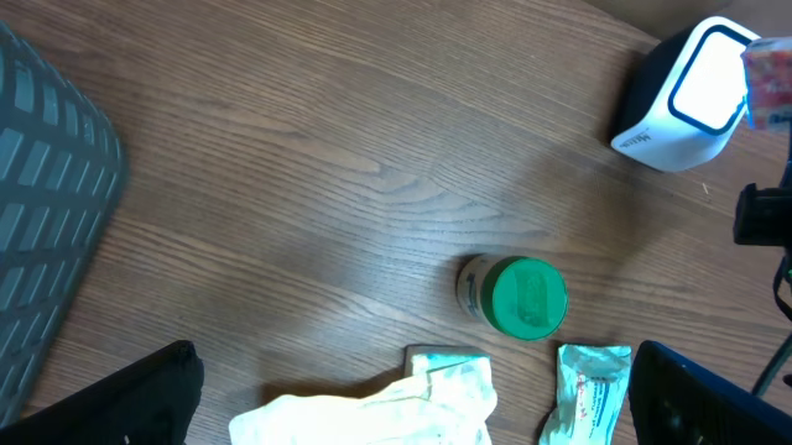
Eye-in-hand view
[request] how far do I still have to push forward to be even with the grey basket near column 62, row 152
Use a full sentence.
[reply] Measured along the approach axis, the fingertips are short of the grey basket near column 62, row 152 by 14.5 cm.
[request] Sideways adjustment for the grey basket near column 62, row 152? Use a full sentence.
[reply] The lateral shift required before the jaws line up with the grey basket near column 62, row 152 is 18.6 cm to the left.
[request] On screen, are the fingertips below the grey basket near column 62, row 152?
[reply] Yes.
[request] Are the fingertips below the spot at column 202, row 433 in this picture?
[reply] No.
